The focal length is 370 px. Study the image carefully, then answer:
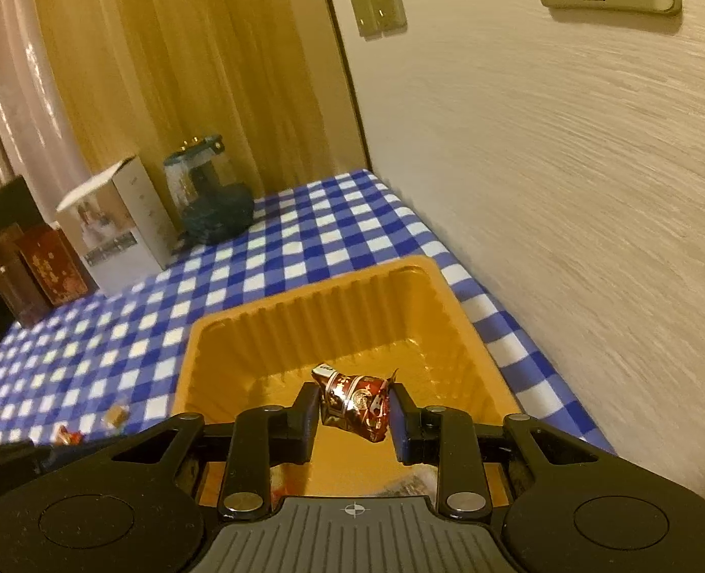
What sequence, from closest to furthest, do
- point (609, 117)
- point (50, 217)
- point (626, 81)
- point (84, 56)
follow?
point (626, 81)
point (609, 117)
point (84, 56)
point (50, 217)

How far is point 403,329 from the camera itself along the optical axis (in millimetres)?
329

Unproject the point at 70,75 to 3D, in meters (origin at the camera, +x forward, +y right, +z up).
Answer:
(0.464, -0.507, 0.387)

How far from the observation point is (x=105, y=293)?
0.570 meters

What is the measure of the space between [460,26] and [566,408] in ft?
0.967

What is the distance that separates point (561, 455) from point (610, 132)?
0.156 meters

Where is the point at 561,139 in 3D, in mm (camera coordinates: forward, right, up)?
(185, 120, 86)

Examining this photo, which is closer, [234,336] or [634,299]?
[634,299]

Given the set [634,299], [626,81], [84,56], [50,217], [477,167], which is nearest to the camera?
[626,81]

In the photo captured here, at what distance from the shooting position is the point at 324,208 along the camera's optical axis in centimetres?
60.6

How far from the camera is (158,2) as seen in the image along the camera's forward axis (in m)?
0.448

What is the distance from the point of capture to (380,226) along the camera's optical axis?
0.512m

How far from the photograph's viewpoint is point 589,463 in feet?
0.197

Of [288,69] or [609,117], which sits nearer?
[609,117]

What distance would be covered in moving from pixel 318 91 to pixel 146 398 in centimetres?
56.0

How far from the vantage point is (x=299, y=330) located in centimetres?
32.3

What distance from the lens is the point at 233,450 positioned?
7.1 centimetres

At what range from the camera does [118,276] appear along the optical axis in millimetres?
560

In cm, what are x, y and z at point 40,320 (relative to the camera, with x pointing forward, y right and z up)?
(57.5, -63.3, -6.1)

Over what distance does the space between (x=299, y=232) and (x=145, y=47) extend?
44.3cm

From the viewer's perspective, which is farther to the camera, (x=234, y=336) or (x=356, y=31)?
(x=356, y=31)

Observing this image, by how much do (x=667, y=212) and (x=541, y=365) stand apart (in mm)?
177

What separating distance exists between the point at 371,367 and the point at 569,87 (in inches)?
10.18
